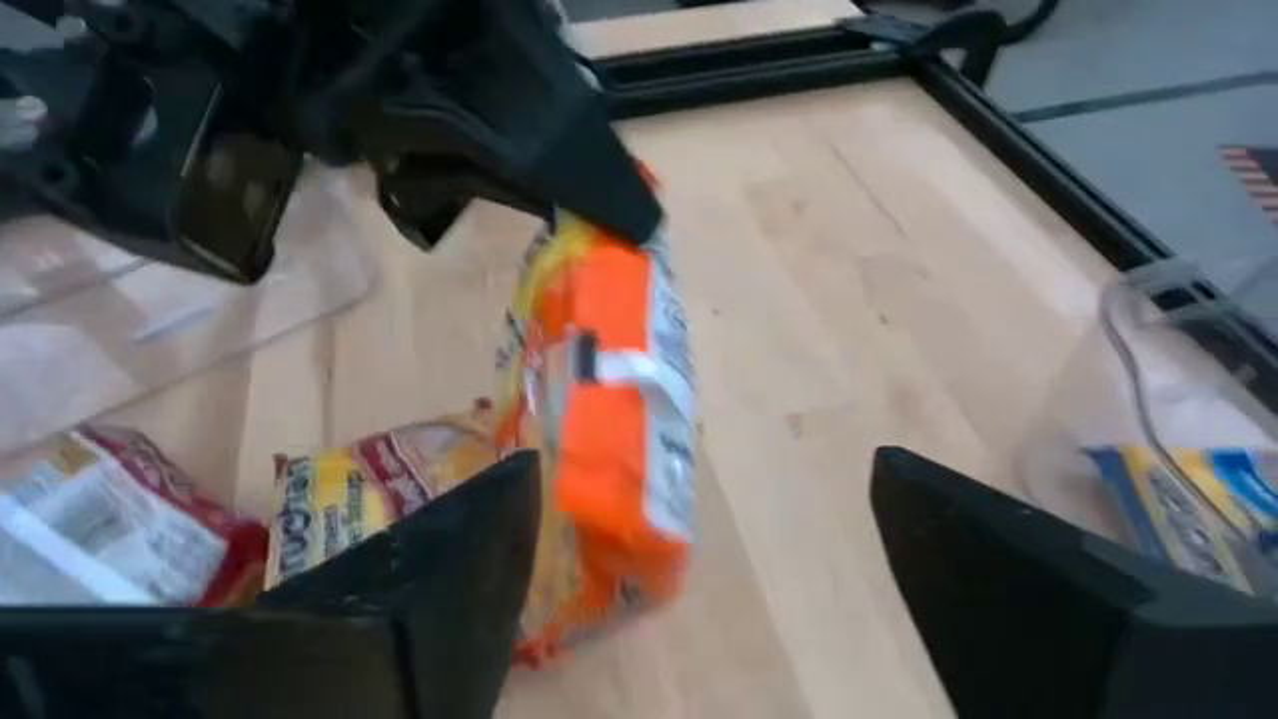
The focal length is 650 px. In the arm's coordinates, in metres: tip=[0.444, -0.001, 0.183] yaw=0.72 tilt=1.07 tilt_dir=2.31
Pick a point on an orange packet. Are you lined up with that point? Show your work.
Orange packet: pixel (608, 432)
Spot straight below the gripper: (701, 536)
Gap right in the picture ≈ -0.018 m
Gap up in the picture ≈ 0.019 m
Picture right, in the arm's axes = (cos(yaw), sin(yaw)) = (cos(0.72), sin(0.72)) = (0.752, 0.659)
Picture up, in the arm's axes = (-sin(yaw), cos(yaw)) = (-0.659, 0.752)
Move = gap right × picture right + gap up × picture up = -0.018 × (0.752, 0.659) + 0.019 × (-0.659, 0.752) = (-0.026, 0.002) m
Target = tip + move = (0.444, -0.001) + (-0.026, 0.002) = (0.418, 0.001) m
Length of the move = √((-0.026)² + 0.002²) = 0.026 m
Lined up (within 0.02 m)? 0.026 ≥ 0.02, so no
